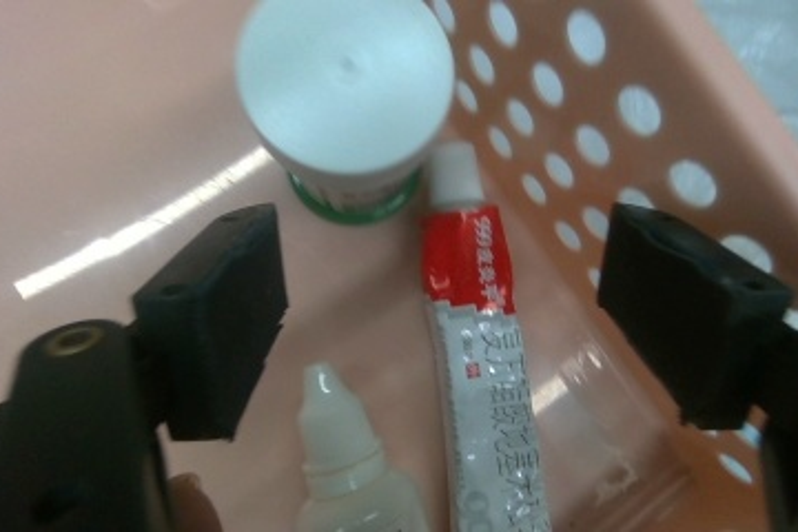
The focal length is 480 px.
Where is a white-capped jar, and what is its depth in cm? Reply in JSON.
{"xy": [344, 63], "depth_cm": 8.8}
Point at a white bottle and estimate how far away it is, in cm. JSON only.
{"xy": [364, 499], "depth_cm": 11.2}
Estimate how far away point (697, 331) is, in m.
0.071
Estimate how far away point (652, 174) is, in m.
0.086
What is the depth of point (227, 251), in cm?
8.2
